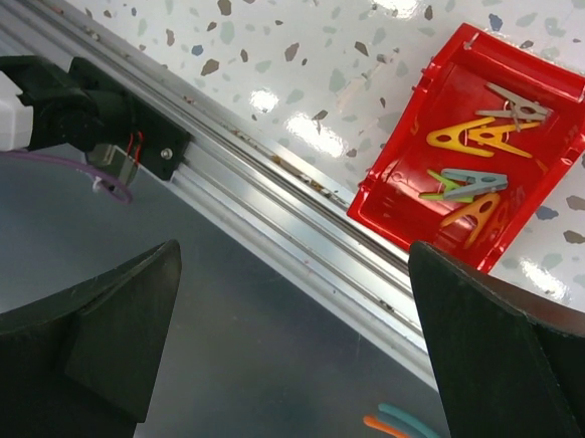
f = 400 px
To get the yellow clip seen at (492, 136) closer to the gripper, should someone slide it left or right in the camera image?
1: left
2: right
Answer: 1
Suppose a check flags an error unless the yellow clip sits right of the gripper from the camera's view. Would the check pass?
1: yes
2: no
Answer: 1
